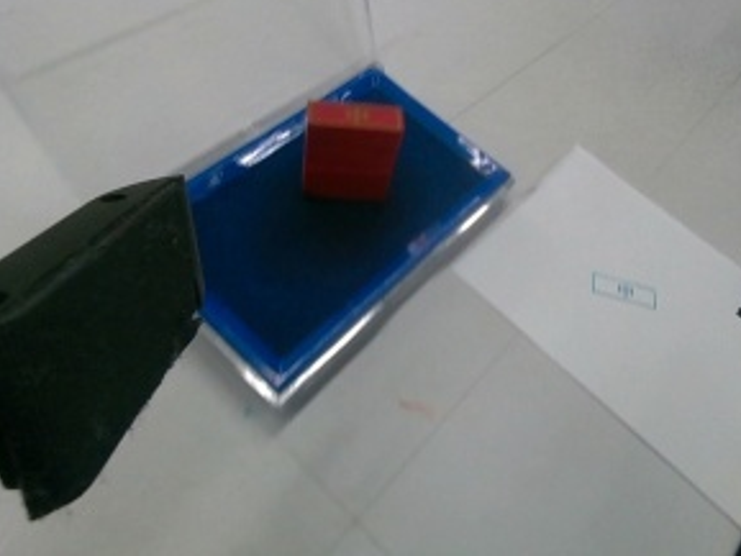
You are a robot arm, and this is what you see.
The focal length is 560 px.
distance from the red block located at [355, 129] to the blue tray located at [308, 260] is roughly 5.1 centimetres
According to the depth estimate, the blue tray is 20.1 centimetres from the camera.
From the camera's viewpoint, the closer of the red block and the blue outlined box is the red block.
